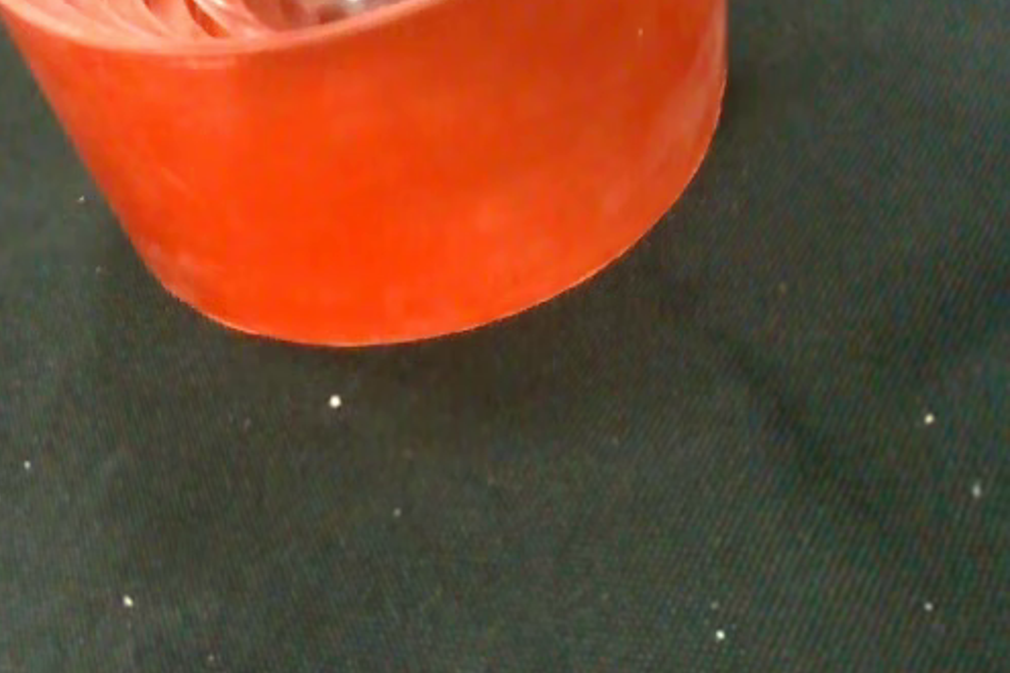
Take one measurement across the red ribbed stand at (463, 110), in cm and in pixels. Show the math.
Actual size ≈ 8.5 cm
Edges: (69, 133), (719, 96)
Apparent size = √((719 - 69)² + (133 - 96)²) = 651 px
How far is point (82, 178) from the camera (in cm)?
19.8
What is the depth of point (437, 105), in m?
0.133
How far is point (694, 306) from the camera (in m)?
0.153
